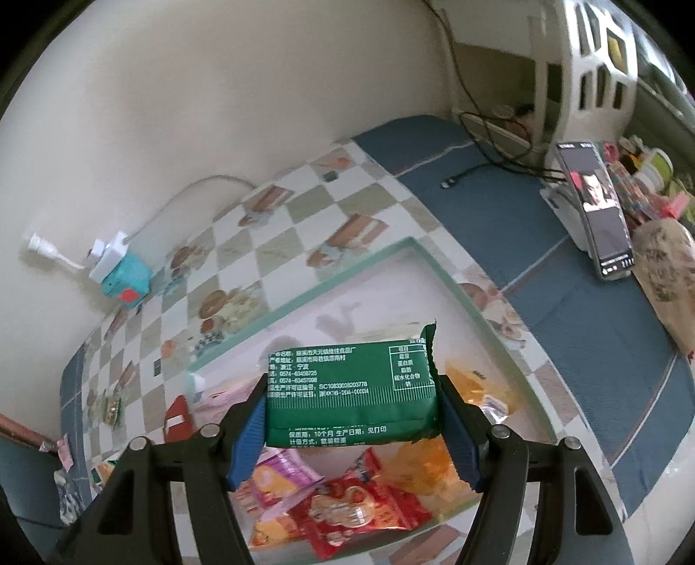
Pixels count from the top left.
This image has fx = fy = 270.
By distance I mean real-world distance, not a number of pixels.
- Distance (pixel (565, 243), pixel (312, 214)): 33 cm
- the green packet at (351, 391) camera distance: 10 cm
- camera-to-pixel (565, 243) distance: 23 cm
- pixel (249, 165) distance to camera: 40 cm
- pixel (444, 118) z distance from camera: 43 cm
- far object pixel (335, 197) vs pixel (243, 356): pixel (335, 197)
